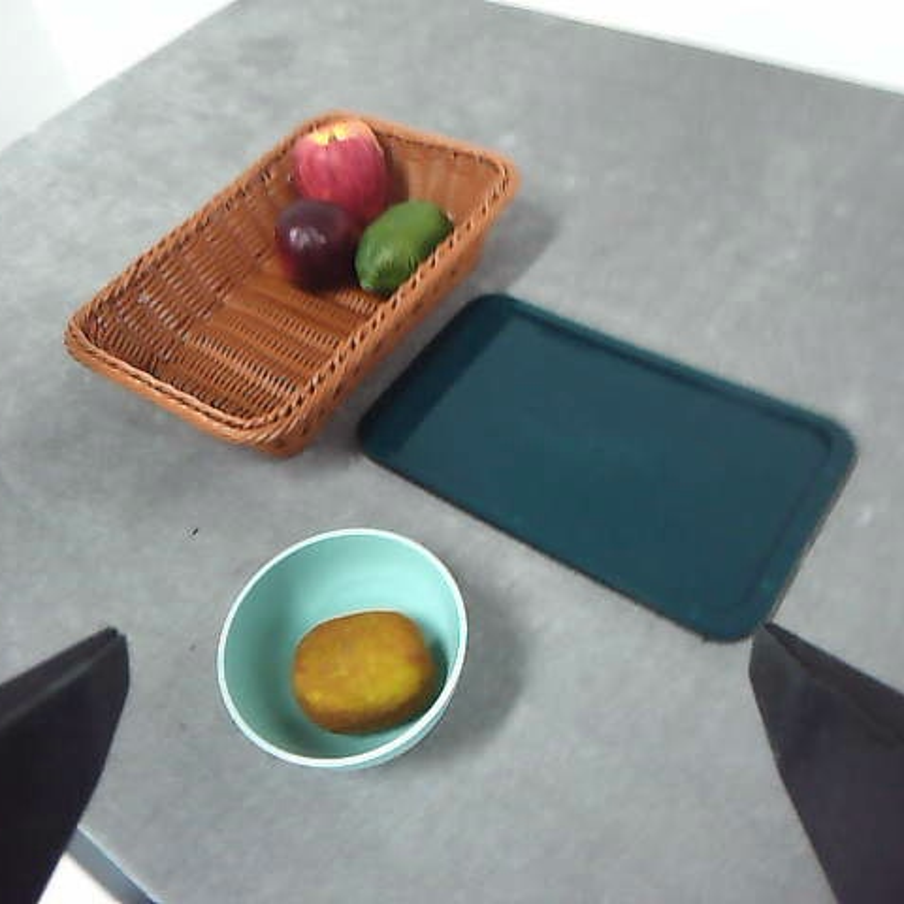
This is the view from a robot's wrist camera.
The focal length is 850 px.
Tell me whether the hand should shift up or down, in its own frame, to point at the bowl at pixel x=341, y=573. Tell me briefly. It's down.
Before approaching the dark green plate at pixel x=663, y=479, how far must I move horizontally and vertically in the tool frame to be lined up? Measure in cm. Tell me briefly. Go 13.1 cm right and 12.3 cm down.
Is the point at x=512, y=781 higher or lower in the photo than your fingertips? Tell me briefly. In the photo, the point at x=512, y=781 appears lower than the fingertips.
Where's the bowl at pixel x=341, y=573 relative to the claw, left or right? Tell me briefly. Left, judging by the image.
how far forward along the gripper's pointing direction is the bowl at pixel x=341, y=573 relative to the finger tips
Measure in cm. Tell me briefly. 29.8 cm more.
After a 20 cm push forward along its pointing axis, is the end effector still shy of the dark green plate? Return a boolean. True
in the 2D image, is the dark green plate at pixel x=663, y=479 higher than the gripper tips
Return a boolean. True.
